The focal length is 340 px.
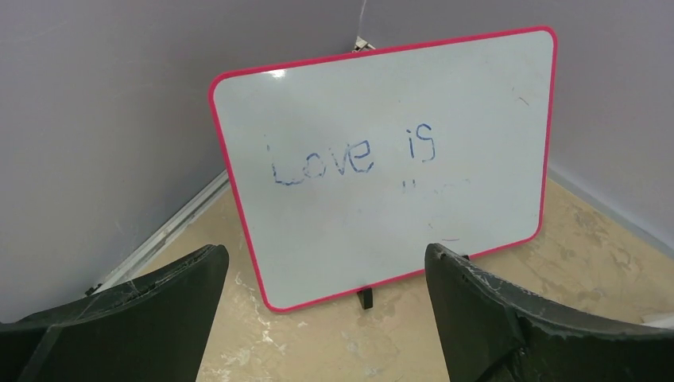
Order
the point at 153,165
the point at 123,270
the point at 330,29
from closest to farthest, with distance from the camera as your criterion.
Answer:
the point at 153,165 < the point at 123,270 < the point at 330,29

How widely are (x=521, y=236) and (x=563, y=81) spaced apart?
0.253m

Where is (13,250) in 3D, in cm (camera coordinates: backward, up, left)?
(-34.7, -5.7, 33.7)

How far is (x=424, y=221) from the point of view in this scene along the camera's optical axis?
0.460m

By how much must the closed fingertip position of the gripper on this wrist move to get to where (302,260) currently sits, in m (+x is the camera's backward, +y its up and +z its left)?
(-0.279, -0.058, 0.042)

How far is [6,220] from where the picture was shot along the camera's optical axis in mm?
321

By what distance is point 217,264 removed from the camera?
0.445ft

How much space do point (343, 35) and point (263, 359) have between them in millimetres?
573

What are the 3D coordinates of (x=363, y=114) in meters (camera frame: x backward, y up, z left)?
(-0.393, 0.091, -0.025)

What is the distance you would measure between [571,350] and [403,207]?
1.286ft

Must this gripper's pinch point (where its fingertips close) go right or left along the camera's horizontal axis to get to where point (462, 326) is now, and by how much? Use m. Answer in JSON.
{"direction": "right", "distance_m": 0.045}

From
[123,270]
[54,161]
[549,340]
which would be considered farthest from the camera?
[123,270]

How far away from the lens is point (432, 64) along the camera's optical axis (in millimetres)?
388

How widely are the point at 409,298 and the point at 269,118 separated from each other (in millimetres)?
317

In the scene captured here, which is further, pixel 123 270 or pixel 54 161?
pixel 123 270

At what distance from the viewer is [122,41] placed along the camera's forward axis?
0.304 metres

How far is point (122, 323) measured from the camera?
0.077 meters

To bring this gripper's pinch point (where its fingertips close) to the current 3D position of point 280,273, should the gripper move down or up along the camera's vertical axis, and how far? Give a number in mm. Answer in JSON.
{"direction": "down", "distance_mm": 72}

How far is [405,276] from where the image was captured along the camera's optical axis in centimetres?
48.1

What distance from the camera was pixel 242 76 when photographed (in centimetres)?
33.8

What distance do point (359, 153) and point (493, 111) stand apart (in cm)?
17.8

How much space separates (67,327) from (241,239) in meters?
0.456

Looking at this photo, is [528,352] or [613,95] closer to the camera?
[528,352]

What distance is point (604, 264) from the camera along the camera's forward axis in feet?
1.826

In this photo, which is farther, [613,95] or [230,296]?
[613,95]

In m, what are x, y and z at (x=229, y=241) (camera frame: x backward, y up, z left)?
(-0.500, -0.069, 0.165)

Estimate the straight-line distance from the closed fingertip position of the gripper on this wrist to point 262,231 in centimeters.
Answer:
25.6
